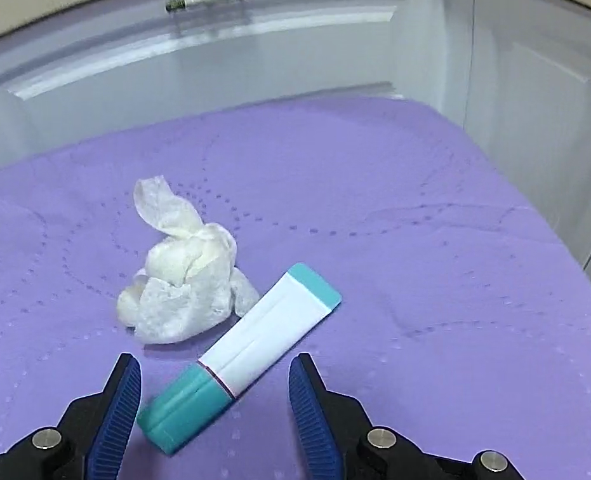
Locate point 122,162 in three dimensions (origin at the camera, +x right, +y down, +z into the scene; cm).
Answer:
(-12.4, -5.8, 26.3)

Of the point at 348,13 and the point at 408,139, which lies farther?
the point at 348,13

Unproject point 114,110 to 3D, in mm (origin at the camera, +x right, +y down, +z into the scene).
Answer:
(-253, -194, 503)

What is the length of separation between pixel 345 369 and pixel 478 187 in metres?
0.150

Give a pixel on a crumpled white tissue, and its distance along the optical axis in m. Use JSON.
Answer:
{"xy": [183, 282], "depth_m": 0.138}

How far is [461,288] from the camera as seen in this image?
0.165m

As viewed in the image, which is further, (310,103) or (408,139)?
(310,103)

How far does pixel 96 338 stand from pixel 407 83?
67.6 centimetres

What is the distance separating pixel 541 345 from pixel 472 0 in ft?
2.003

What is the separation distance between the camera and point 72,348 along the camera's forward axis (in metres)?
0.148

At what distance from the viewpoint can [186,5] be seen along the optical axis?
43.3 centimetres

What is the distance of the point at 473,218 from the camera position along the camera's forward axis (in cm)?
20.0

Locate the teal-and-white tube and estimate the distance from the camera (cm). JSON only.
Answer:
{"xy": [247, 353], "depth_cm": 13.2}

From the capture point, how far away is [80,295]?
0.171m

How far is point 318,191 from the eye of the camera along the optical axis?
22.0 centimetres

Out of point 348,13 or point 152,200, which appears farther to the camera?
point 348,13

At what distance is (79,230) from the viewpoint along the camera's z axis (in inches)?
8.25

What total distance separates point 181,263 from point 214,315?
0.023m

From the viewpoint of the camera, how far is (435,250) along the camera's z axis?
0.183 metres
